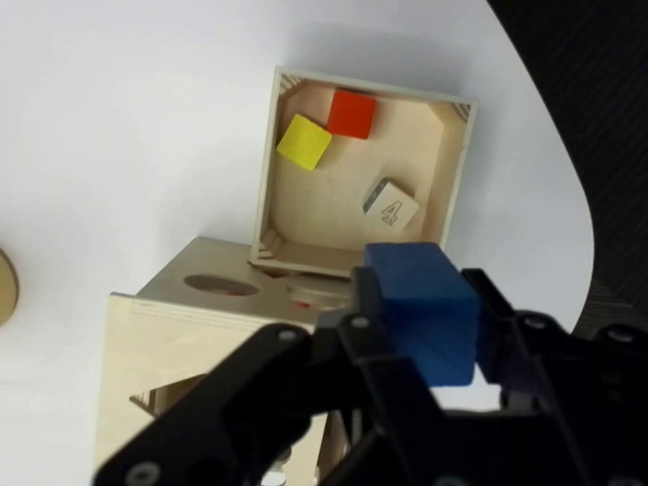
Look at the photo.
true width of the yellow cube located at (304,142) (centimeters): 3.0
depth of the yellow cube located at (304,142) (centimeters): 35.0
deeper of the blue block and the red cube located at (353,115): red cube
